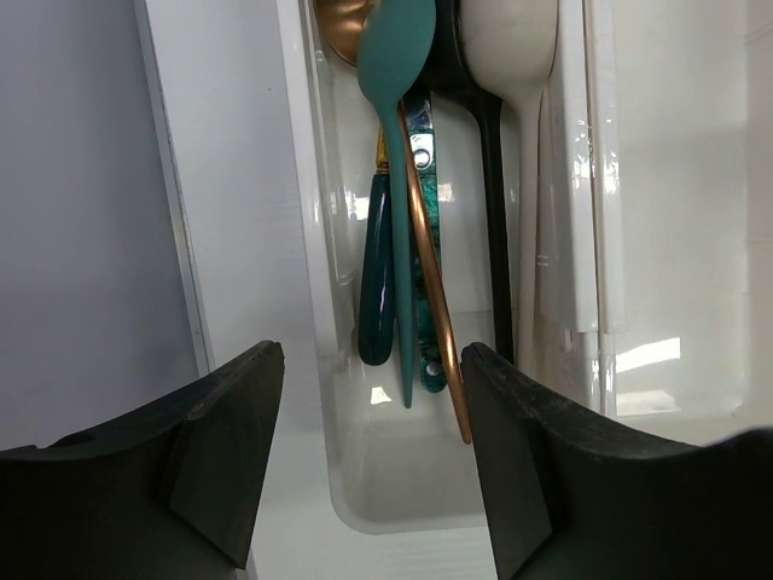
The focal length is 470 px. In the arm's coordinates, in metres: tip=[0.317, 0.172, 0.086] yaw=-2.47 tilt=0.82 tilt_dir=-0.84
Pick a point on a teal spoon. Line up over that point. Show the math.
Teal spoon: pixel (395, 41)
Where the gripper would land: (385, 324)
Error right in the image ~ 0.007 m
Error up in the image ~ 0.105 m
Image right, in the arm's axes = (cos(yaw), sin(yaw)) = (cos(-2.47), sin(-2.47)) = (-0.783, -0.622)
Image up, in the arm's axes = (-sin(yaw), cos(yaw)) = (0.622, -0.783)
Move = error right * image right + error up * image up = 0.007 * (-0.783, -0.622) + 0.105 * (0.622, -0.783) = (0.060, -0.087) m
Target = tip + move = (0.317, 0.172) + (0.060, -0.087) = (0.377, 0.085) m
Length of the move = sqrt(0.060**2 + (-0.087)**2) = 0.106 m
Lined up to begin with (within 0.02 m)? 0.106 >= 0.02, so no
